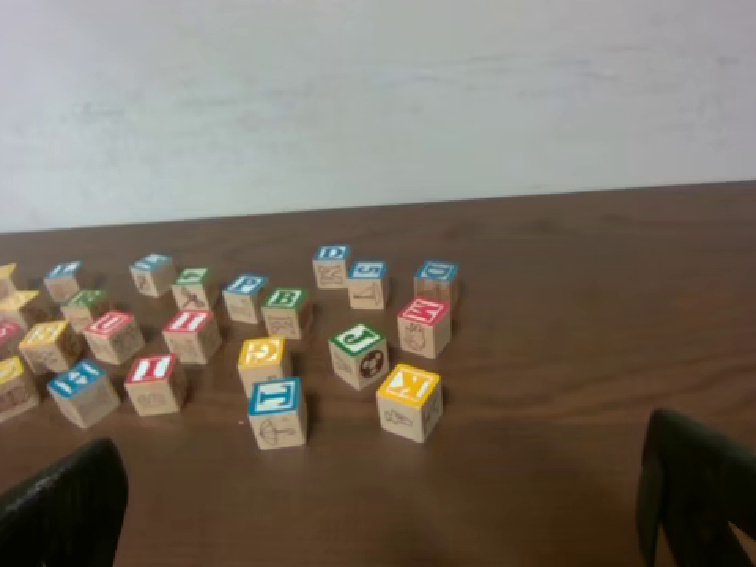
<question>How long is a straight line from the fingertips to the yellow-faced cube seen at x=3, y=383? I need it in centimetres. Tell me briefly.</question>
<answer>The distance separating the yellow-faced cube seen at x=3, y=383 from the fingertips is 37 centimeters.</answer>
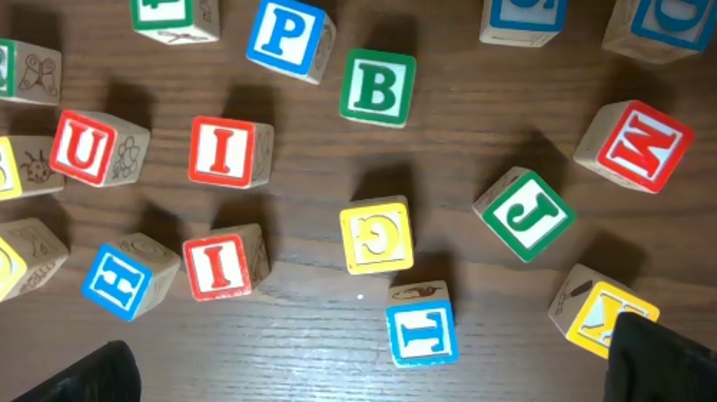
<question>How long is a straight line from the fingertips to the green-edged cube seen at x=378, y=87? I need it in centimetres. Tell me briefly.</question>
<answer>The distance separating the green-edged cube seen at x=378, y=87 from the fingertips is 14 centimeters.</answer>
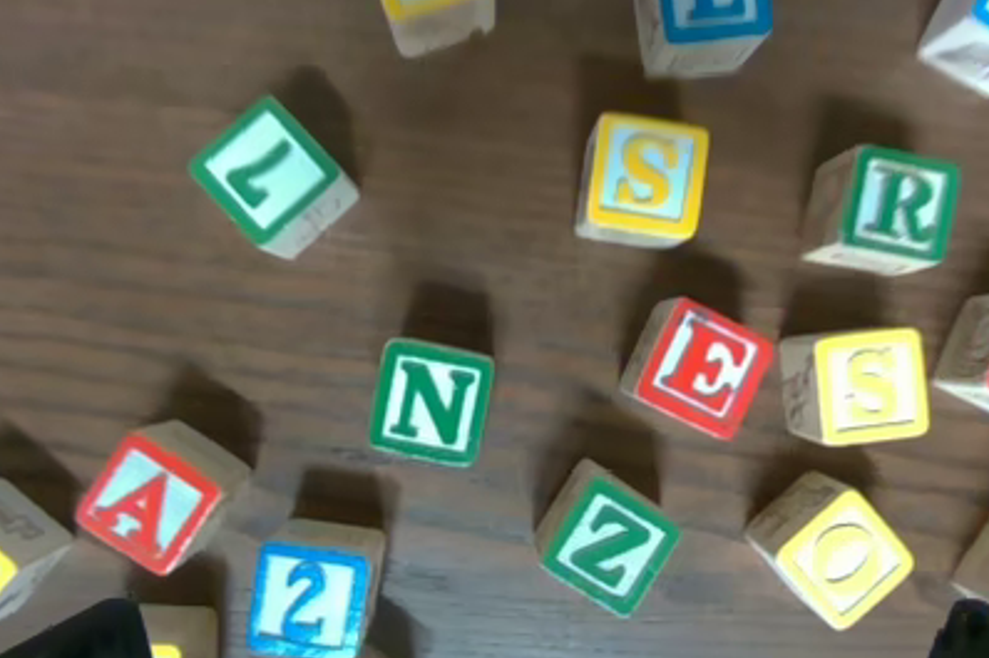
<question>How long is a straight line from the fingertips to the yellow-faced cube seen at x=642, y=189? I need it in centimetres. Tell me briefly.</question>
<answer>The distance separating the yellow-faced cube seen at x=642, y=189 from the fingertips is 15 centimeters.</answer>
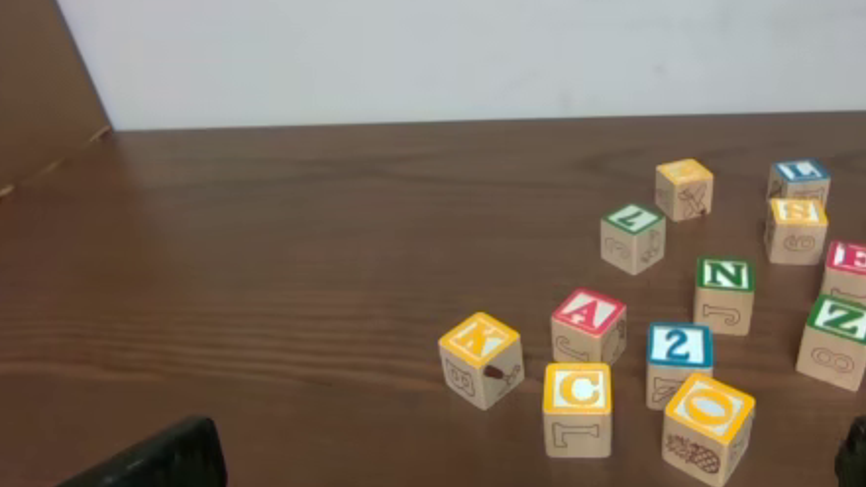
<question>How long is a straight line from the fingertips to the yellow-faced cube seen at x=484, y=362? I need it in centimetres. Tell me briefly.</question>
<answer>The distance separating the yellow-faced cube seen at x=484, y=362 from the fingertips is 21 centimeters.</answer>
